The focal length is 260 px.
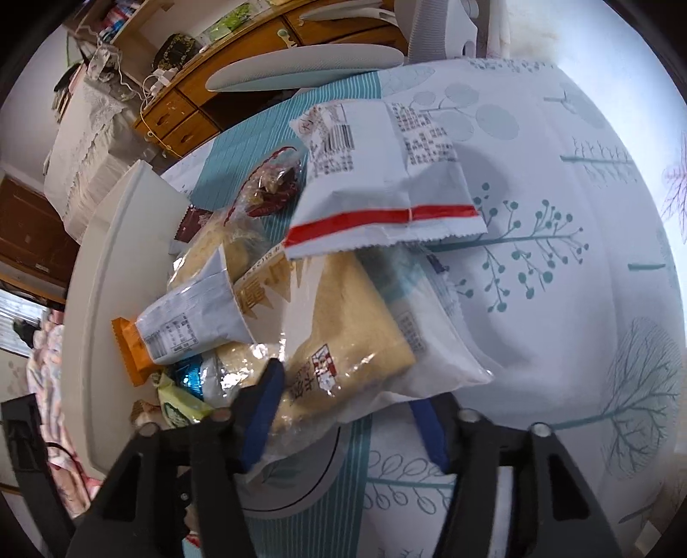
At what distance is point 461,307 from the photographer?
0.125 m

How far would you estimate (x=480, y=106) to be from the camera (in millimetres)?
148

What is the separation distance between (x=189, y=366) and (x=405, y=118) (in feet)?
0.611

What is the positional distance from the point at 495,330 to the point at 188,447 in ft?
0.458

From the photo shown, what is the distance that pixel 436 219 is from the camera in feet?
0.303

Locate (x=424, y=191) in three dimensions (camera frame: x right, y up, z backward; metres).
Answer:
(0.031, 0.040, -0.093)

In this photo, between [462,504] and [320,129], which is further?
[320,129]

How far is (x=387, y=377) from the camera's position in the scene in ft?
0.316

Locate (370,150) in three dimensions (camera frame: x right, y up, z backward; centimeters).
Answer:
(1.0, 5.9, -9.5)

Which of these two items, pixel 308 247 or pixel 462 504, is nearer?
pixel 462 504

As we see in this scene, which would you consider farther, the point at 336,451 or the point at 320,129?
the point at 336,451

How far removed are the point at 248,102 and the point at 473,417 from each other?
1.464 m

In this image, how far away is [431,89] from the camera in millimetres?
169

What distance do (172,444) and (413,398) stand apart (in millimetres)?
88

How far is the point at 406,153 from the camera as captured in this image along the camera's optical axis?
93 millimetres

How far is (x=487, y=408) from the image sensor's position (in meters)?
0.107

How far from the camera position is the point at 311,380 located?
0.103 metres

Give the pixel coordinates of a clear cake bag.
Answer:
[365,344]
